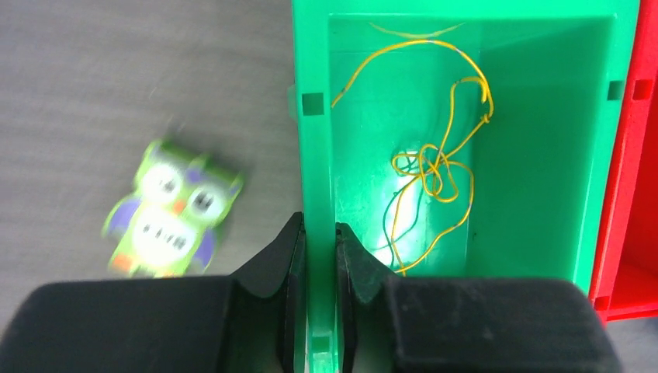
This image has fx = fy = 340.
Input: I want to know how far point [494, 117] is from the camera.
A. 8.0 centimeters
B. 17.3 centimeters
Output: B.
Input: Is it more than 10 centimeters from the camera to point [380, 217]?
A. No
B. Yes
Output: B.
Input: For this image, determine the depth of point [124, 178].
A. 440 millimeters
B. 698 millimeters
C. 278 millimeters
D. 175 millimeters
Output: D.
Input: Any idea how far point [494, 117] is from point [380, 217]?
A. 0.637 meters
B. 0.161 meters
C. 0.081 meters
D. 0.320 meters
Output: C.
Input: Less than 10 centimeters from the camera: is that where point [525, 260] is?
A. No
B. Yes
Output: A.
